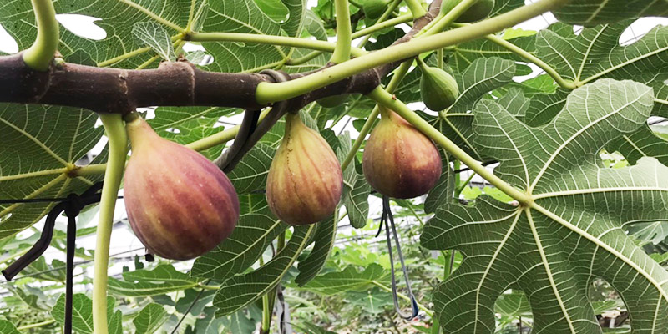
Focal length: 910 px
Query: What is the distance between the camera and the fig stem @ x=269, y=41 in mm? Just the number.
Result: 583
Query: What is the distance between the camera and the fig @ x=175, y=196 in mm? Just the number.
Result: 430
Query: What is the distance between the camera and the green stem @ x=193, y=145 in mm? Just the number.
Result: 542
